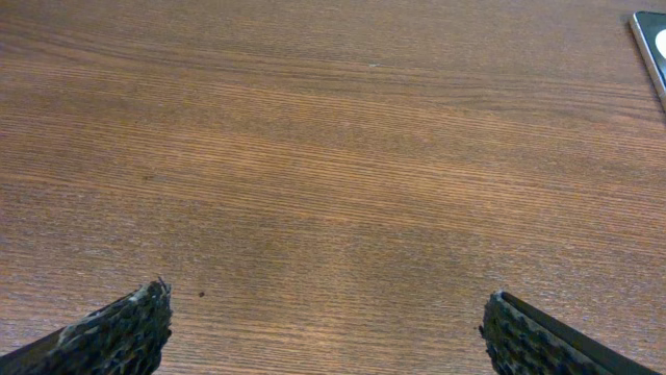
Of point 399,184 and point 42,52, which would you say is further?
point 42,52

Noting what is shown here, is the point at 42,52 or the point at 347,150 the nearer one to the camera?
the point at 347,150

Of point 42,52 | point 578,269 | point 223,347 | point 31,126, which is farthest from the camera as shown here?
point 42,52

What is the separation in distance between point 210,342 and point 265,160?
0.364 ft

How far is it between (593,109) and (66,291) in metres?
0.371

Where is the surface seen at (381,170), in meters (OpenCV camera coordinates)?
(0.032, -0.012, 0.224)

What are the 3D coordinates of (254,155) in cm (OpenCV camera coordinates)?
(-5.3, -2.1, 22.5)

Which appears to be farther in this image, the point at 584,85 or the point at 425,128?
the point at 584,85

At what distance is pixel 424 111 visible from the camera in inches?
9.75

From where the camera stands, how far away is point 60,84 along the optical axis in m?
0.245

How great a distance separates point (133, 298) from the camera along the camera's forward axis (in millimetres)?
84

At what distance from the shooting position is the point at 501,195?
8.62 inches

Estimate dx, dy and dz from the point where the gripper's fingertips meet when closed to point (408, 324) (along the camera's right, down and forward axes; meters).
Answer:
(0.041, 0.040, 0.086)

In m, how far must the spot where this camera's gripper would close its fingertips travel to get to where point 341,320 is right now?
0.093

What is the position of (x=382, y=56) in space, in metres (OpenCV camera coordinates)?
(0.039, -0.106, 0.272)

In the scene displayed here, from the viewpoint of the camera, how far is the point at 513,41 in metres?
0.288

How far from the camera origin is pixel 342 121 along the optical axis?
0.790 ft

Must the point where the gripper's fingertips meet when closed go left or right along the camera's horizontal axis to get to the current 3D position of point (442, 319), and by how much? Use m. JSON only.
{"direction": "right", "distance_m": 0.060}

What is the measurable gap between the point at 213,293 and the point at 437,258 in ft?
0.421

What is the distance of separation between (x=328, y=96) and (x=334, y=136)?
37 mm

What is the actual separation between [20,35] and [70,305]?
0.229 m

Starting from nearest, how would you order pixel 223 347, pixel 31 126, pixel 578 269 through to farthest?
1. pixel 223 347
2. pixel 578 269
3. pixel 31 126

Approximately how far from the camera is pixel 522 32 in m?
0.293

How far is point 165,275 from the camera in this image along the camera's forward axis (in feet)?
0.614

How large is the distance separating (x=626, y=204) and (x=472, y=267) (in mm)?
119

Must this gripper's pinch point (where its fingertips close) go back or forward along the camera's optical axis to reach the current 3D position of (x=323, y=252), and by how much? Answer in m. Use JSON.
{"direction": "forward", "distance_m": 0.102}

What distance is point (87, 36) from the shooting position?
268 mm
